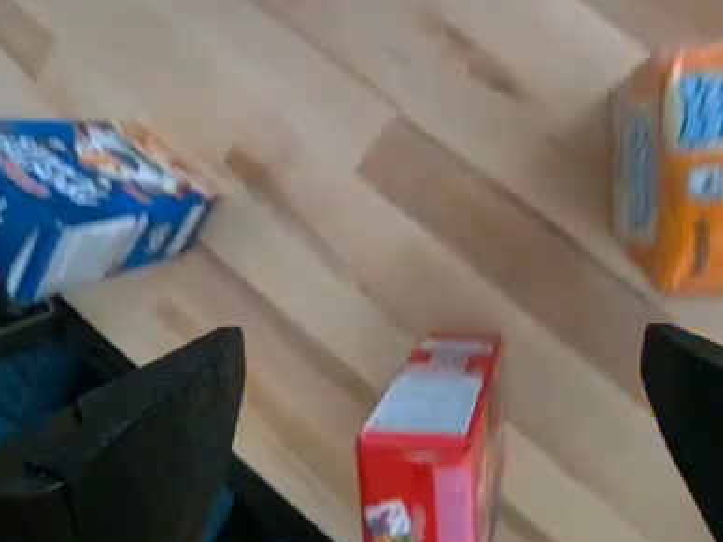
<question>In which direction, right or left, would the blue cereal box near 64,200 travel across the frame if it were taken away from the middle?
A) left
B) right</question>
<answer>A</answer>
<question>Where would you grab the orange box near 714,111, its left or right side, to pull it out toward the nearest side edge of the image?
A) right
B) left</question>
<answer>A</answer>
